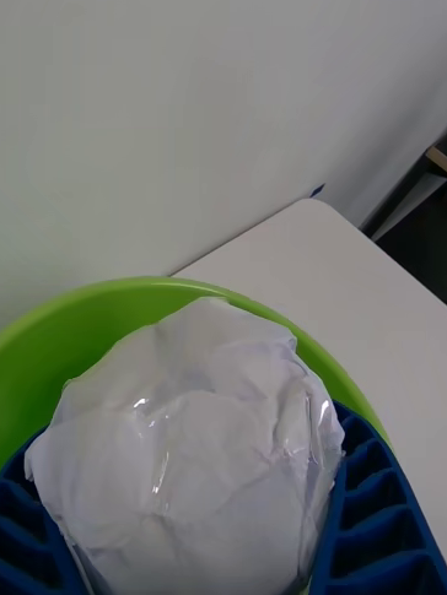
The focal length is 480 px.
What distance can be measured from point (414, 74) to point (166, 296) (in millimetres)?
559

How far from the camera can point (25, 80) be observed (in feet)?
0.645

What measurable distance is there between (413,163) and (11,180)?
1088 millimetres

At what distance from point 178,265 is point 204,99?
21.5 cm

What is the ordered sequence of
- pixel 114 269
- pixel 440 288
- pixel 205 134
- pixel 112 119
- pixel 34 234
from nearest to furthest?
1. pixel 112 119
2. pixel 34 234
3. pixel 205 134
4. pixel 114 269
5. pixel 440 288

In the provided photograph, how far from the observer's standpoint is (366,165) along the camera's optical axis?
78.2 cm

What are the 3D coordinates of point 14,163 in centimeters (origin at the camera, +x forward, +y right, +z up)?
(22.8, -10.2, 6.5)

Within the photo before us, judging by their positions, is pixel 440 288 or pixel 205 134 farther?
pixel 440 288

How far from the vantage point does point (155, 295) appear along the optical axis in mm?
196

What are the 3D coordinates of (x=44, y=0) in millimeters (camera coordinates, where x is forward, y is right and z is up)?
(176, -69, 115)

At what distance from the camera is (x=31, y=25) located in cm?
17.9

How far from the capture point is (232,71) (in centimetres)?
30.3

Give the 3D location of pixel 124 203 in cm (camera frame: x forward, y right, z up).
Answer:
(32.9, -6.9, 6.6)

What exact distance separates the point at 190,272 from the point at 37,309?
1.098ft

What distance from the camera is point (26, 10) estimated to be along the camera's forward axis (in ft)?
0.570

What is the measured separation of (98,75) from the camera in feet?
0.736

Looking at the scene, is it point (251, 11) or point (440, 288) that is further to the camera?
point (440, 288)

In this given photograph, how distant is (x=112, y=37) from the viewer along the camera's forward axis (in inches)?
8.39

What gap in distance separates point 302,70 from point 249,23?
0.105 meters

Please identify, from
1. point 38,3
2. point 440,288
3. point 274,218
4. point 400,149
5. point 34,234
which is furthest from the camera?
point 440,288

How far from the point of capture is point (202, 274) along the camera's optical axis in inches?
19.83

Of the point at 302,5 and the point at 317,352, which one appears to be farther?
the point at 302,5

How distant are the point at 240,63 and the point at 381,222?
43.30 inches
